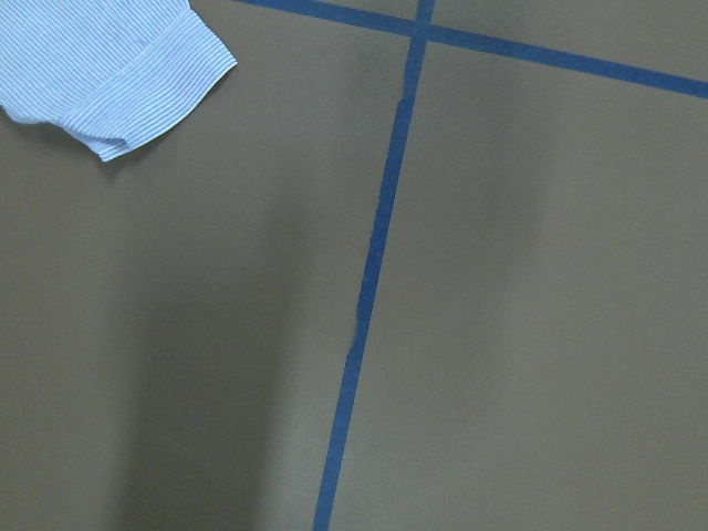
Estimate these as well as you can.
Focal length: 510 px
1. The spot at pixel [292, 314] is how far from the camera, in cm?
That's 31.7 cm.
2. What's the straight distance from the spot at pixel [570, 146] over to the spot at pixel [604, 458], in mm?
About 197 mm apart.
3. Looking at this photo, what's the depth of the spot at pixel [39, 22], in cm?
31.3 cm, roughly.
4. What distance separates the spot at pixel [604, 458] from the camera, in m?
It's about 0.322 m away.
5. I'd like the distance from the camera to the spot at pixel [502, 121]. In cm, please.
It's roughly 31.6 cm from the lens.
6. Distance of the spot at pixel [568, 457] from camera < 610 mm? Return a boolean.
True
